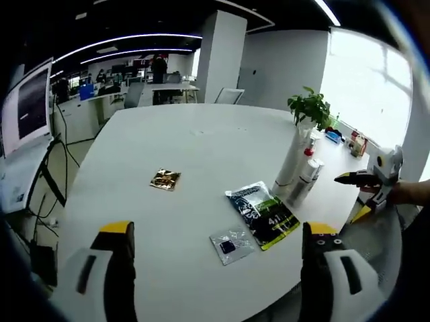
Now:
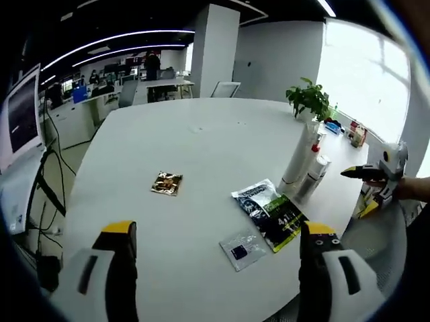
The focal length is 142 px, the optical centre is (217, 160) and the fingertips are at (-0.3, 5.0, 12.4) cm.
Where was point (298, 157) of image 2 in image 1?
[291, 160]
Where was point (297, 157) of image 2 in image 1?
[290, 161]
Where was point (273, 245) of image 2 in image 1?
[262, 243]
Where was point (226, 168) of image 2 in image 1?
[222, 169]
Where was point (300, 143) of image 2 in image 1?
[293, 147]
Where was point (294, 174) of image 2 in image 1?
[287, 177]
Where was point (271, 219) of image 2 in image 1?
[262, 218]
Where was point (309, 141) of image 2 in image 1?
[301, 144]
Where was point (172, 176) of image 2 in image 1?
[171, 173]
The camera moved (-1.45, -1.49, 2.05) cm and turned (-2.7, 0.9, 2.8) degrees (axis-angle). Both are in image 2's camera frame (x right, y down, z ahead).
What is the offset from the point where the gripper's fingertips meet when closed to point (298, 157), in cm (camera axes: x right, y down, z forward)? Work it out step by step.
In image 1: (291, 160)
Lens distortion: too large to triangulate
Depth by eye ≈ 26.5 cm
Right of the camera ≈ 17.0 cm
Down from the camera ≈ -0.7 cm
Offset = (right, down, depth) - fingertips = (17.0, -0.7, 26.5) - (-0.3, 5.0, 12.4) = (17.3, -5.7, 14.1) cm
Would the fingertips close on that exact spot? no
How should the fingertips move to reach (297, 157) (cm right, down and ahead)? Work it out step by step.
In image 1: (290, 161)
Lens distortion: too large to triangulate
Depth by eye ≈ 26.8 cm
Right of the camera ≈ 16.8 cm
Down from the camera ≈ -0.6 cm
Offset = (right, down, depth) - fingertips = (16.8, -0.6, 26.8) - (-0.3, 5.0, 12.4) = (17.1, -5.6, 14.4) cm
Would the fingertips close on that exact spot? no
